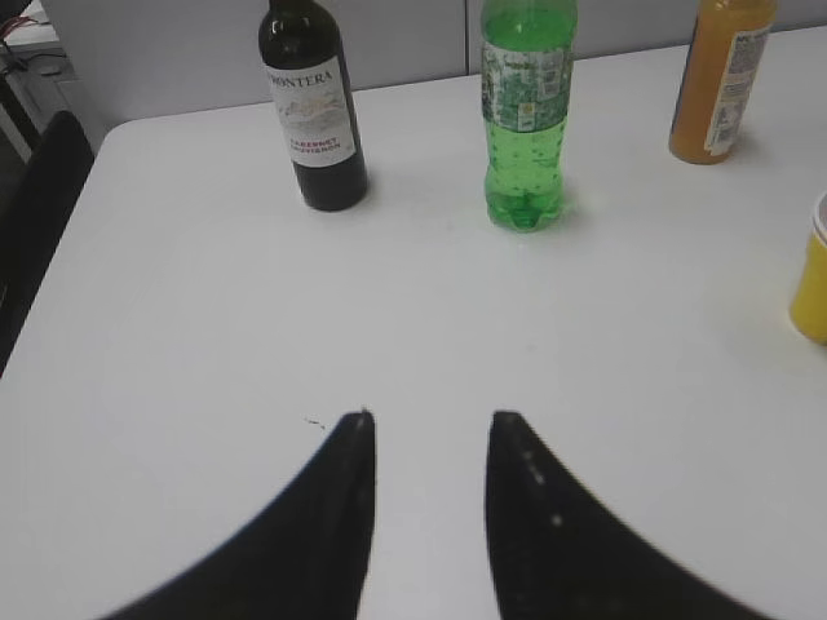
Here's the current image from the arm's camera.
If this photo were rotated a full 360 degrees, would the sprite bottle at (526,32) end up to the left or right of the paper cup?
left
Hand placement for shoving the paper cup toward the gripper: left or right side of it, from the camera's view?
right
In pixel coordinates where y counts downward from the top row, which of the paper cup or the sprite bottle at (526,32) has the larger y value?
the paper cup
